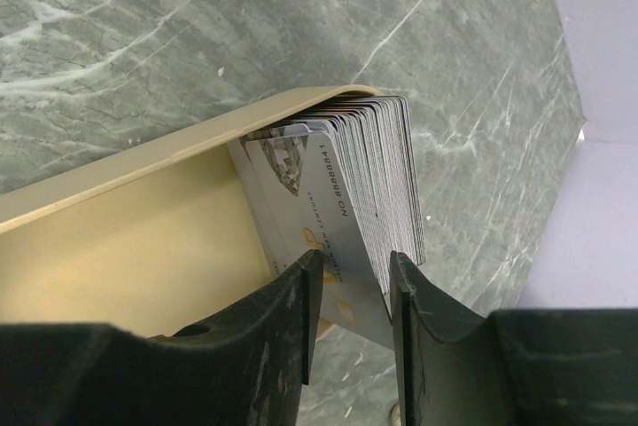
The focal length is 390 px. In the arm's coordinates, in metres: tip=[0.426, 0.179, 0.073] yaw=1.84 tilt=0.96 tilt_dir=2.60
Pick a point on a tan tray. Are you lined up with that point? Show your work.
Tan tray: pixel (124, 248)
Spot straight below the gripper: (348, 256)
Gap right in the image: about -0.063 m
Gap up in the image: about 0.005 m
Image right, in the arm's axes = (cos(yaw), sin(yaw)) = (cos(1.84), sin(1.84)) = (-0.266, 0.964)
Image up, in the arm's axes = (-sin(yaw), cos(yaw)) = (-0.964, -0.266)
Move = gap right * image right + gap up * image up = -0.063 * (-0.266, 0.964) + 0.005 * (-0.964, -0.266) = (0.012, -0.062) m
Goal = tip + move = (0.426, 0.179) + (0.012, -0.062) = (0.438, 0.117) m
Length of the move = sqrt(0.012^2 + (-0.062)^2) = 0.063 m
Lined up (within 0.02 m)? 0.063 >= 0.02, so no
